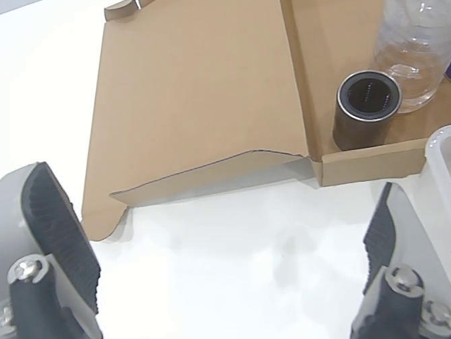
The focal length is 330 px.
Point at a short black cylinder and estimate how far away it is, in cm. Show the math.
Location: (369, 97)
Edge pixels: (335, 108), (394, 114)
Size in the image = √((394 − 335)² + (114 − 108)²) = 59 px
Actual size ≈ 4.6 cm
Depth = focal length × actual size ÷ size in the image = 330 × 4.6 ÷ 59 = 25.7 cm
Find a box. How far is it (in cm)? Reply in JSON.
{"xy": [233, 52], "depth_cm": 34.7}
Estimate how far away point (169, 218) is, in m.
0.354
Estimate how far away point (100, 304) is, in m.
0.339
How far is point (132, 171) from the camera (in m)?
0.365
